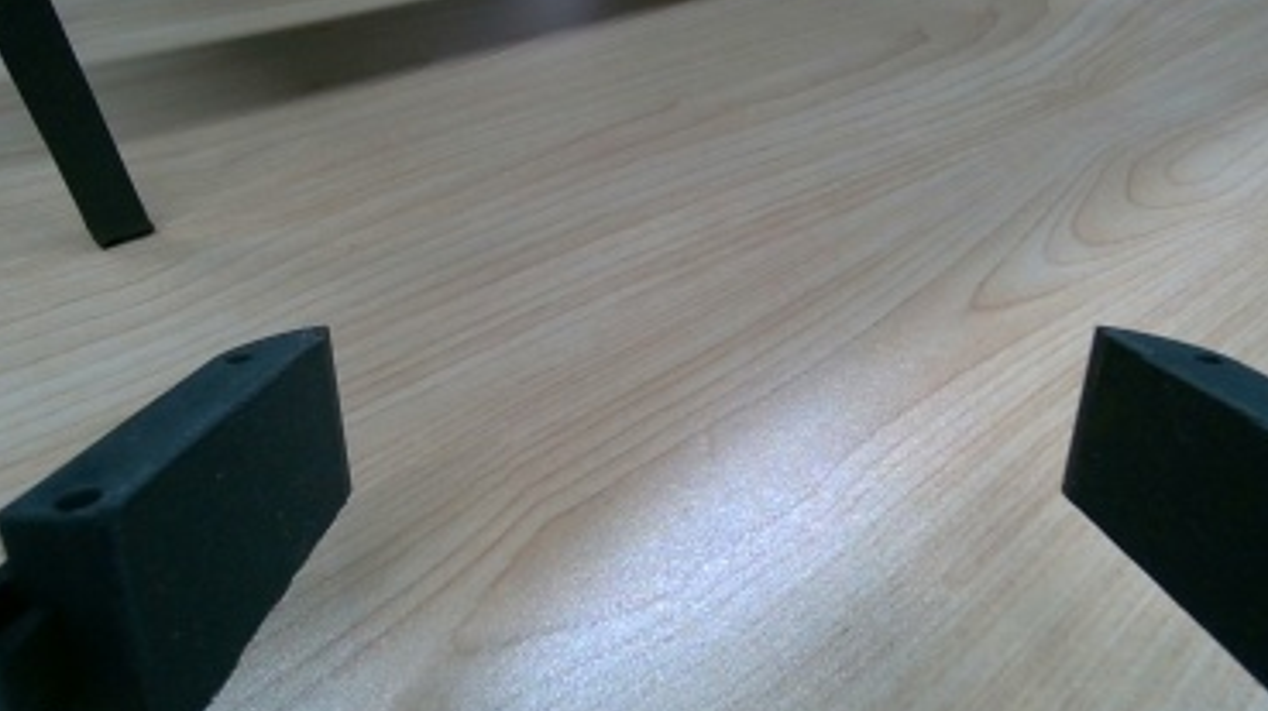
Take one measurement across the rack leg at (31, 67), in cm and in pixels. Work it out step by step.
Actual size ~ 1.9 cm
Edges: (11, 78), (69, 49)
Apparent size = sqrt((69 - 11)**2 + (78 - 49)**2) = 65 px
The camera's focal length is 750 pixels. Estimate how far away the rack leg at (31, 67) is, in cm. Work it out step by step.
Depth = focal length * actual size / apparent size = 750 * 1.9 / 65 = 21.9 cm
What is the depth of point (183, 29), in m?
0.438
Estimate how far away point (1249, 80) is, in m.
0.382
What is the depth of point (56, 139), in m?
0.237
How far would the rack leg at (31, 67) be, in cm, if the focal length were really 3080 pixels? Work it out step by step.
Depth = focal length * actual size / apparent size = 3080 * 1.9 / 65 = 90.0 cm
